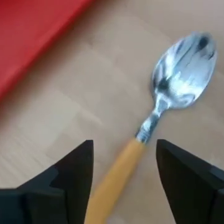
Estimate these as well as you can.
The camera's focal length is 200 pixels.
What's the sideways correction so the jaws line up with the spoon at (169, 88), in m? right: 0.037 m
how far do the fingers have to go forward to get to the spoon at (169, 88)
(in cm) 5.2 cm
